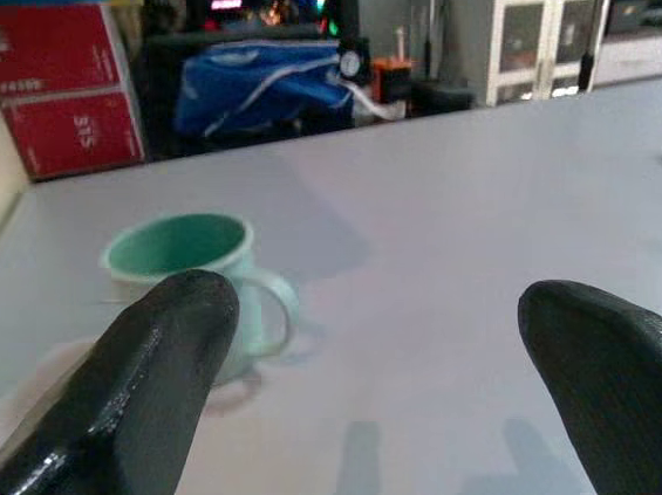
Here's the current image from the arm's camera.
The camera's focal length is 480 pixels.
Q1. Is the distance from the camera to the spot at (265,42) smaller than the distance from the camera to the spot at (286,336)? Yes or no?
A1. No

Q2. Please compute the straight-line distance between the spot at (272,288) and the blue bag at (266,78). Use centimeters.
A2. My estimate is 56.8 centimetres.

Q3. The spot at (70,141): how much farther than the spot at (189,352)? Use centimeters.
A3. The gap is 58.0 centimetres.

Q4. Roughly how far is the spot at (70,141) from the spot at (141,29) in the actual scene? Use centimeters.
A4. ~49.0 centimetres

